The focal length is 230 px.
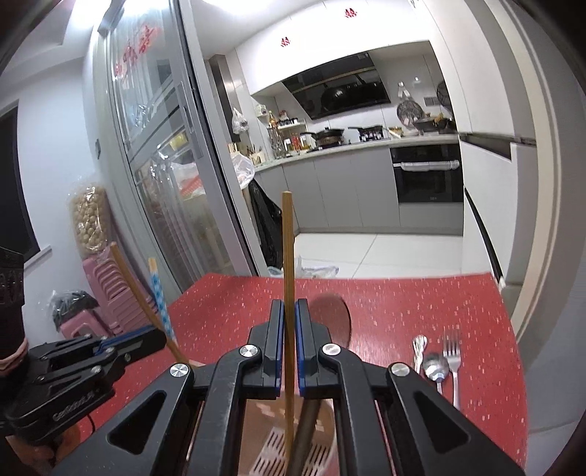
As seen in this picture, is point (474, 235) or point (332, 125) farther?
point (332, 125)

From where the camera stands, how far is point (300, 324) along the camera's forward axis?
100 mm

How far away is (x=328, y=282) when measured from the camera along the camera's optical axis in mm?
479

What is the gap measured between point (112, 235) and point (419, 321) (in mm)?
1641

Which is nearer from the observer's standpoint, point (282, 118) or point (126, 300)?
point (126, 300)

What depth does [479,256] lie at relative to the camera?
573mm

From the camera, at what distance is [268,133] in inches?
88.81

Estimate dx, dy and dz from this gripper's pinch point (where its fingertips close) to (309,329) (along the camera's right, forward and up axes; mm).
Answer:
(9, -35, 2)

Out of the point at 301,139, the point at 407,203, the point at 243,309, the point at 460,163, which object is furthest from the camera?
the point at 301,139

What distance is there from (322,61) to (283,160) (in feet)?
3.449

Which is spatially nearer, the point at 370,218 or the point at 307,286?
the point at 307,286

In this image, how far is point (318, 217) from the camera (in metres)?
2.173

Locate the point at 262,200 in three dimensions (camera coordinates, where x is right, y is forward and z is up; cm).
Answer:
(-10.6, 93.7, 21.2)

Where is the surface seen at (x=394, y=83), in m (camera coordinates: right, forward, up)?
(0.985, 1.461, 1.528)

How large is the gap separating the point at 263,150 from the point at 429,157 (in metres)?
1.673

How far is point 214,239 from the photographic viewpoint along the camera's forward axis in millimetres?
822

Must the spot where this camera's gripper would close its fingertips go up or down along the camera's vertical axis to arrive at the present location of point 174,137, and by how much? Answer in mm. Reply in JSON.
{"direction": "up", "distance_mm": 375}

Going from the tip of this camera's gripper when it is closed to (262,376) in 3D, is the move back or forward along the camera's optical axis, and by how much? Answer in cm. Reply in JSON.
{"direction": "back", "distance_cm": 5.9}

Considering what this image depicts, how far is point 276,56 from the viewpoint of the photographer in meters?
1.590

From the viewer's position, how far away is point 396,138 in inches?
55.26

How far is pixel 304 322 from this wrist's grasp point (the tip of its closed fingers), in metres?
0.031

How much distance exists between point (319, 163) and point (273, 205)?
44.02 inches

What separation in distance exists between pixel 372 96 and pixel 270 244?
1818 millimetres

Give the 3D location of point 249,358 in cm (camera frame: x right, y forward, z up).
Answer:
(-1.4, 7.4, -3.9)

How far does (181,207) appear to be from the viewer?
29.33 inches

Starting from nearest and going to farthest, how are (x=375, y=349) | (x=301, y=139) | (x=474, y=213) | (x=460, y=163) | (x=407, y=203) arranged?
(x=375, y=349) < (x=474, y=213) < (x=460, y=163) < (x=407, y=203) < (x=301, y=139)

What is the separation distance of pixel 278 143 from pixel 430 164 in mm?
1581
